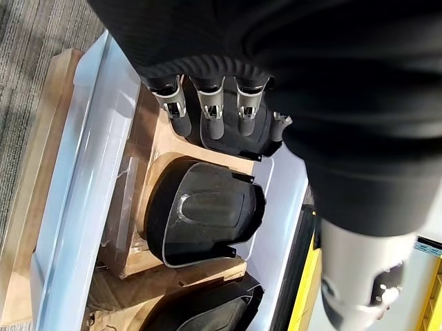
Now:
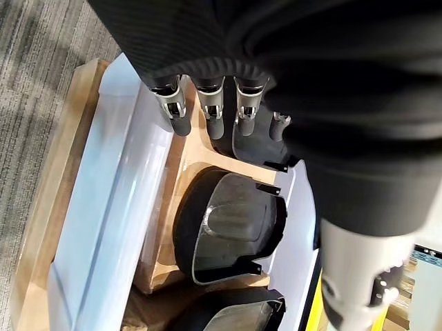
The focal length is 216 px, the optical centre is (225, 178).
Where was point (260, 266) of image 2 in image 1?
[234, 250]
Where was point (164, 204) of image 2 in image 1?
[135, 193]
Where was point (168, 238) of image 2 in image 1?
[140, 226]
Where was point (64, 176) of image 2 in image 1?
[42, 167]
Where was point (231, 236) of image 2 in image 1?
[208, 224]
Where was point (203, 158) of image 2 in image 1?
[175, 148]
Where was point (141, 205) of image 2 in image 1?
[99, 192]
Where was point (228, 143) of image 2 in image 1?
[197, 132]
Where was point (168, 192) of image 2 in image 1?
[140, 182]
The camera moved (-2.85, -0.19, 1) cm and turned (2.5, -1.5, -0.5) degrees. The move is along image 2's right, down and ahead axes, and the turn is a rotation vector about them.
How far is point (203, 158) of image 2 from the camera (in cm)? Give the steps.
In image 1: (175, 148)
Lens distortion: small
With the camera's turn undone = (175, 148) rotated by (-2.5, 1.5, 0.5) degrees = (181, 157)
Shift in x = 181 - 203 = -22 px
Pixels from centre = 181 - 225 = -44 px
Depth = (focal length * move right - pixels from centre * move ahead) / shift = (216 * (-2.85) - (-44) * 1) / (-22) = (-615.6 - (-44)) / (-22) = -571.6 / (-22) = 26.0 cm
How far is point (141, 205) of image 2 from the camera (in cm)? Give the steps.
In image 1: (99, 192)
Lens distortion: small
With the camera's turn undone = (99, 192) rotated by (-2.5, 1.5, 0.5) degrees = (106, 200)
Shift in x = 106 - 141 = -35 px
Pixels from centre = 106 - 225 = -119 px
Depth = (focal length * move right - pixels from centre * move ahead) / shift = (216 * (-2.85) - (-119) * 1) / (-35) = (-615.6 - (-119)) / (-35) = -496.6 / (-35) = 14.2 cm
